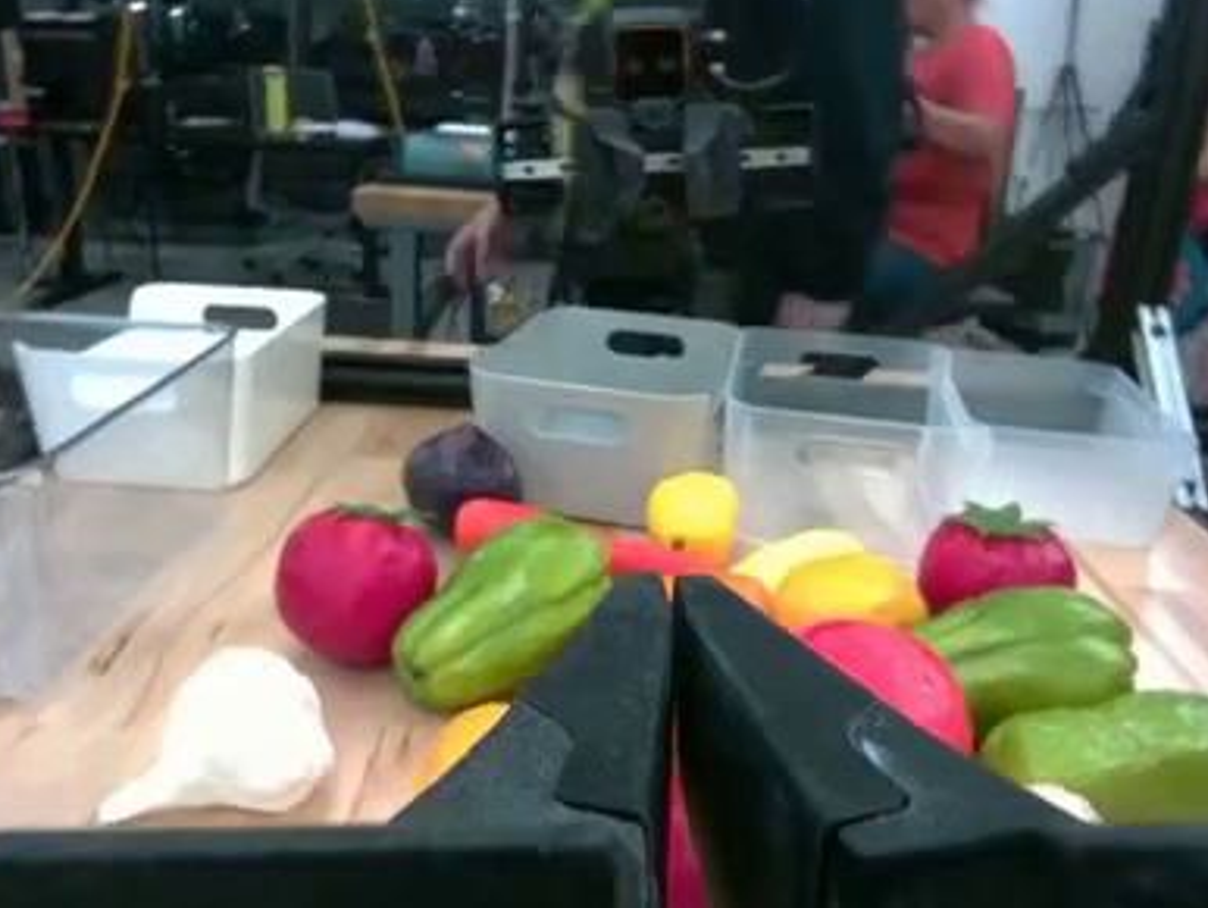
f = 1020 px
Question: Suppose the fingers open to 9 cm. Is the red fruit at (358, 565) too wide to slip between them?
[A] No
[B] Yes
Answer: A

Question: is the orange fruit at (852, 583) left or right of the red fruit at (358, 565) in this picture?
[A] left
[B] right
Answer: B

